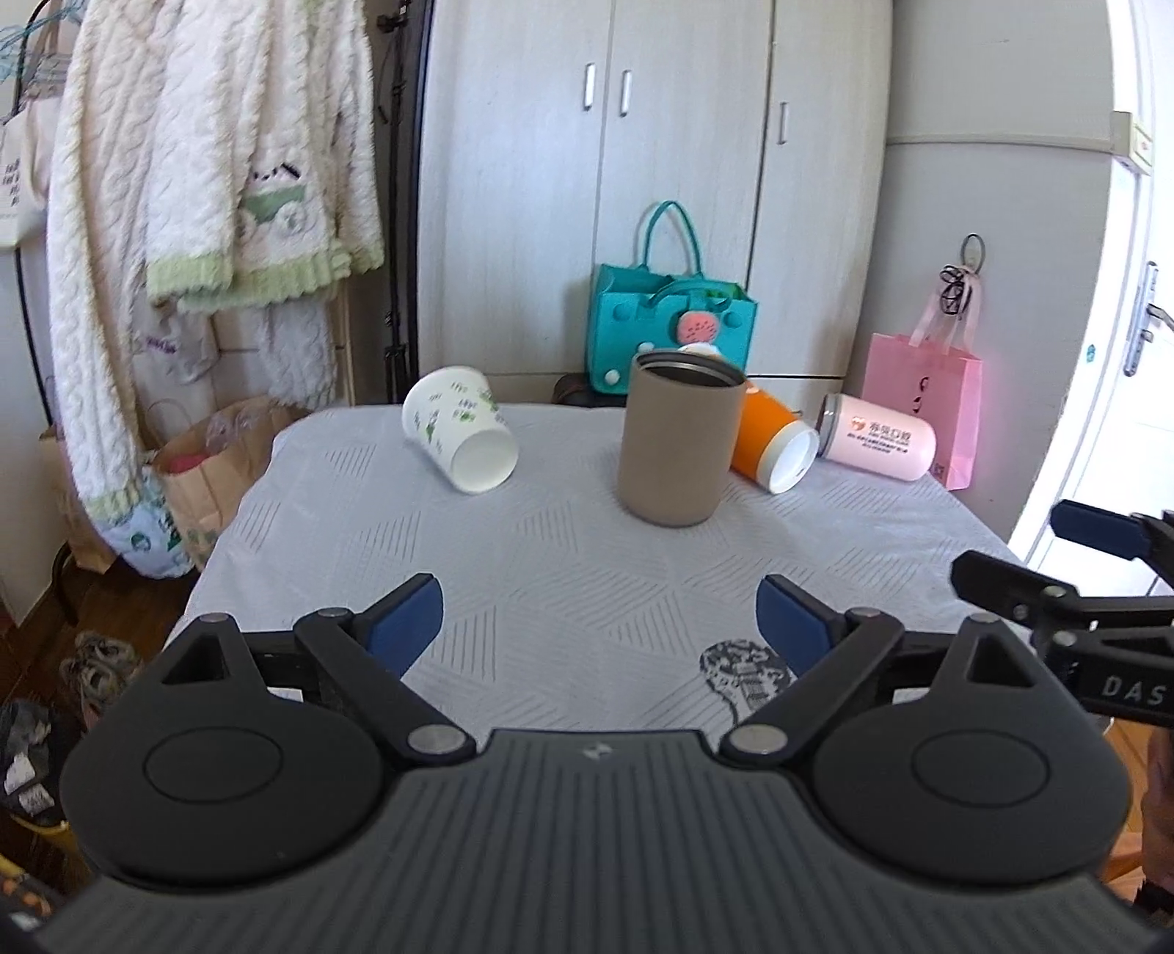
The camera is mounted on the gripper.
<question>Which way, left or right in the image, would the tan steel tumbler be shoved if the leaf-print paper cup were pushed straight into it?</question>
<answer>right</answer>
<question>Should I advise someone starting from the tan steel tumbler to search to the right in the image for the leaf-print paper cup?</question>
<answer>no</answer>
